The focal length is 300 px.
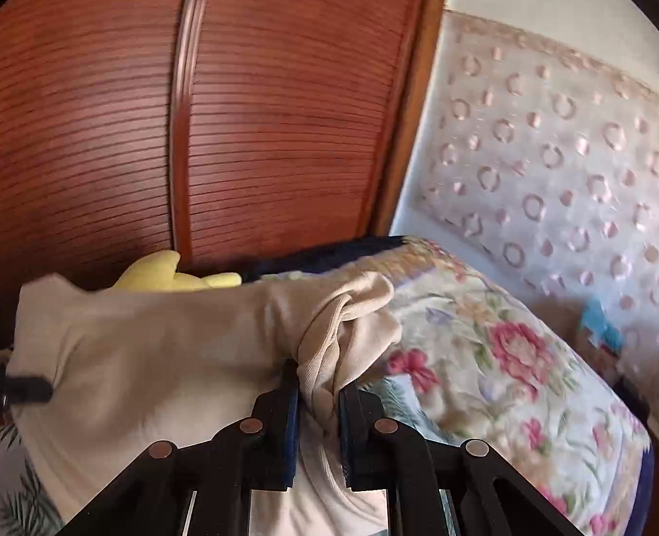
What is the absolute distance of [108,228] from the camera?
0.581 metres

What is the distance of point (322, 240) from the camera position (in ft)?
3.645

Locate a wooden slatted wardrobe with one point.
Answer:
(174, 133)

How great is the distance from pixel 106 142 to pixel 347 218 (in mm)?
862

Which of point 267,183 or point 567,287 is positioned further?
point 567,287

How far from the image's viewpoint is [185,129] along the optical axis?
577 millimetres

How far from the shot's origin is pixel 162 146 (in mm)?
579

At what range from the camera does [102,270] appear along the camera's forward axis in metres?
0.615

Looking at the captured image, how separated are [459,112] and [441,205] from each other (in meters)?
0.628

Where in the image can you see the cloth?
(165, 359)

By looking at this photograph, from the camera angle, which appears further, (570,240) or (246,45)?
(570,240)

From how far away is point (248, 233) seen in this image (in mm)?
868

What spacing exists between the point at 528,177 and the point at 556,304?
719 millimetres

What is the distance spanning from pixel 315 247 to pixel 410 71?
2.514ft

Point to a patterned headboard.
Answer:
(584, 156)

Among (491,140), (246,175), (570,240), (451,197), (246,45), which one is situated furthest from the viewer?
(451,197)

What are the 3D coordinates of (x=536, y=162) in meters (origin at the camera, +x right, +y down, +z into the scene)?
(1.113, -0.593, 1.251)

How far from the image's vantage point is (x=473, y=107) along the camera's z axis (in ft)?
4.700

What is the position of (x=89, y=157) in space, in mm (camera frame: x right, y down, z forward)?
(-517, -259, 465)

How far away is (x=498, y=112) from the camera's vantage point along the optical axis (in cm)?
132.7
